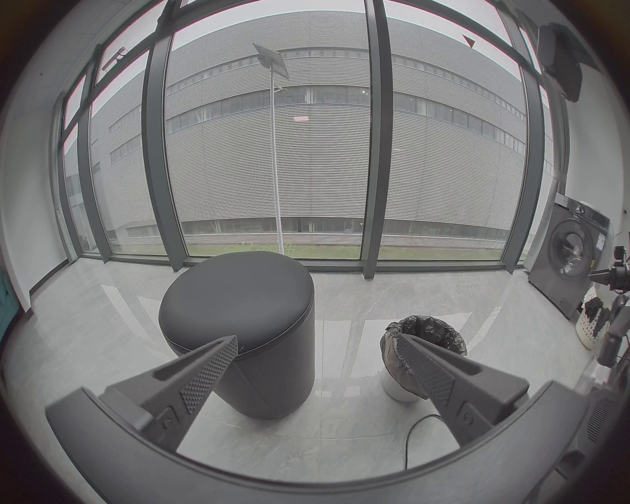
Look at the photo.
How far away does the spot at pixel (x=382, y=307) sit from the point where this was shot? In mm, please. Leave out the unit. 825
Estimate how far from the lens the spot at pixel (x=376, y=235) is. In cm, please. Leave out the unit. 92.3
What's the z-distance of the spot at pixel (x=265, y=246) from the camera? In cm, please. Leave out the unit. 112.5
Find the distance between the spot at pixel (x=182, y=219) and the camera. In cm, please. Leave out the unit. 103.2
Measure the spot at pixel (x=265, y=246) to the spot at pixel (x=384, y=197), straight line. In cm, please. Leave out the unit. 79.7
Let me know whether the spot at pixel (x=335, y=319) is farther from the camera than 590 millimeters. yes
